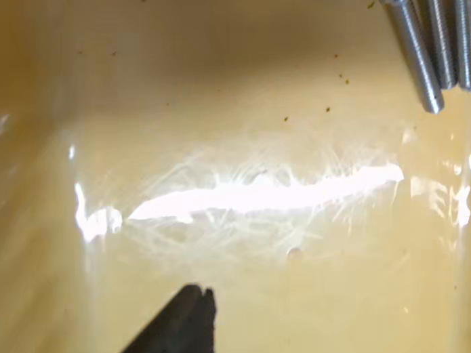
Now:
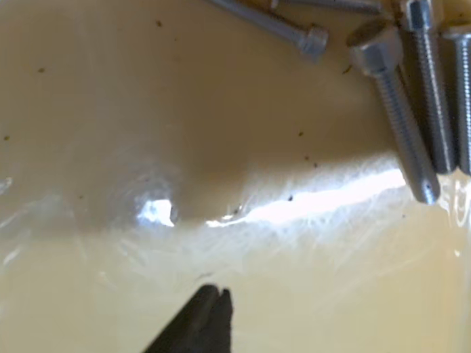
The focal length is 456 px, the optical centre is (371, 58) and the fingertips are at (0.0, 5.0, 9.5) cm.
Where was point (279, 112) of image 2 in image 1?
[320, 37]
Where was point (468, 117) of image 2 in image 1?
[464, 40]
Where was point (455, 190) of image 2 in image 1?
[456, 108]
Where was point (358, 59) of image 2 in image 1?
out of view
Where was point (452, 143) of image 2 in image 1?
[452, 62]
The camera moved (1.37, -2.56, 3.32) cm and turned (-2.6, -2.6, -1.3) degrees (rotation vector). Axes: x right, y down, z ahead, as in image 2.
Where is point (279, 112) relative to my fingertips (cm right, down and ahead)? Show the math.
Same point in image 1: (320, 37)
Lens distortion: small
Corrected for the turn = (320, 37) rotated by (2.6, 2.6, 1.3) degrees = (341, 15)
Disparity in y = 15 - 112 = -97 px
Pixels from centre = 15 - 58 = -43 px
Depth = (focal length · move down - pixels from centre · move ahead) / disparity = (456 · (-2.56) - (-43) · 3.32) / (-97) = (-1167.36 - (-142.76)) / (-97) = -1024.6 / (-97) = 10.6 cm
Right of the camera = (x - centre x) · depth / focal length = (279 - 371) · 10.6 / 456 = -2.1 cm
Down from the camera = (y - centre y) · depth / focal length = (112 - 58) · 10.6 / 456 = 1.3 cm
From the fingertips = (right, down, depth) - fingertips = (-2.1, 1.3, 10.6) - (0.0, 5.0, 9.5) = (-2.1, -3.7, 1.1) cm
Would the fingertips close on that exact spot? no
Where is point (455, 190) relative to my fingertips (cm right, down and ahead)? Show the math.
Same point in image 1: (456, 108)
Lens distortion: small
Corrected for the turn = (456, 108) rotated by (2.6, 2.6, 1.3) degrees = (476, 90)
Disparity in y = 90 - 190 = -100 px
Pixels from centre = 90 - 58 = 32 px
Depth = (focal length · move down - pixels from centre · move ahead) / disparity = (456 · (-2.56) - 32 · 3.32) / (-100) = (-1167.36 - 106.24) / (-100) = -1273.6 / (-100) = 12.7 cm
Right of the camera ≈ 2.3 cm
Down from the camera ≈ 3.5 cm
From the fingertips = (right, down, depth) - fingertips = (2.3, 3.5, 12.7) - (0.0, 5.0, 9.5) = (2.3, -1.5, 3.2) cm
Would the fingertips close on that exact spot? no
